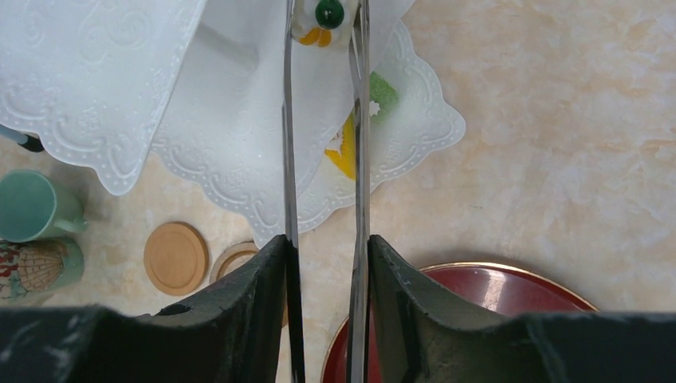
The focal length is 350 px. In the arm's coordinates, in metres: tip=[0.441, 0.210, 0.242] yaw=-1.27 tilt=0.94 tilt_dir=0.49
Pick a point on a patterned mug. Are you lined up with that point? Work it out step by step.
Patterned mug: at (36, 267)
Spot straight below the gripper: (384, 223)
Gap right in the image ≈ -0.402 m
Gap up in the image ≈ -0.054 m
Image right, in the arm's axes = (cos(yaw), sin(yaw)) = (cos(-1.27), sin(-1.27)) = (0.296, -0.955)
Image up, in the arm's axes = (-sin(yaw), cos(yaw)) = (0.955, 0.296)
Move = gap right * image right + gap up * image up = -0.402 * (0.296, -0.955) + (-0.054) * (0.955, 0.296) = (-0.171, 0.368) m
Goal = tip + move = (0.441, 0.210) + (-0.171, 0.368) = (0.270, 0.578) m
Length of the move = sqrt((-0.171)^2 + 0.368^2) = 0.406 m
Lined up (within 0.02 m)? 0.406 >= 0.02, so no
